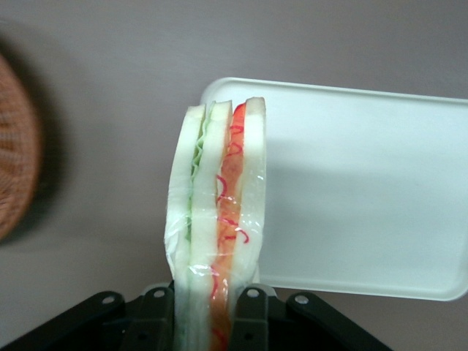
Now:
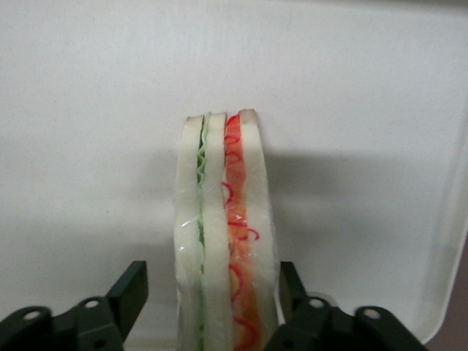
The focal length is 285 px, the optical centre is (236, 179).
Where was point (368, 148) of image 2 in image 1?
[430, 177]
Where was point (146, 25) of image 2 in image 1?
[317, 109]
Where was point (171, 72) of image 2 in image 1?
[327, 133]
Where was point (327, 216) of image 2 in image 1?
[403, 214]
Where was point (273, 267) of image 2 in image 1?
moved
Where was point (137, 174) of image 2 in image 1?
[300, 186]
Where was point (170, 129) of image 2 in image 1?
[322, 162]
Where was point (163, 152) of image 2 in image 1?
[316, 174]
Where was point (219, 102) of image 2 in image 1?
[350, 149]
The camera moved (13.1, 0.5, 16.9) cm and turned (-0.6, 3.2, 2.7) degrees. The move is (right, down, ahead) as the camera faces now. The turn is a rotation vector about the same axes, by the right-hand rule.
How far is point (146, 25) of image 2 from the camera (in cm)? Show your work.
In image 1: (317, 109)
Lens distortion: small
Corrected for the turn = (317, 109) rotated by (0.6, -3.2, -2.7) degrees = (297, 103)
Shift in x = 297 - 146 = 151 px
Pixels from centre = 297 - 236 = 61 px
Depth = (focal length * move right - pixels from centre * move ahead) / shift = (285 * 13.1 - 61 * 16.9) / 151 = (3733.5 - 1030.9) / 151 = 2702.6 / 151 = 17.9 cm
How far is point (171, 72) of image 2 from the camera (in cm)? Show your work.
In image 1: (327, 133)
Lens distortion: small
Corrected for the turn = (327, 133) rotated by (0.6, -3.2, -2.7) degrees = (308, 127)
Shift in x = 308 - 171 = 137 px
Pixels from centre = 308 - 236 = 72 px
Depth = (focal length * move right - pixels from centre * move ahead) / shift = (285 * 13.1 - 72 * 16.9) / 137 = (3733.5 - 1216.8) / 137 = 2516.7 / 137 = 18.4 cm
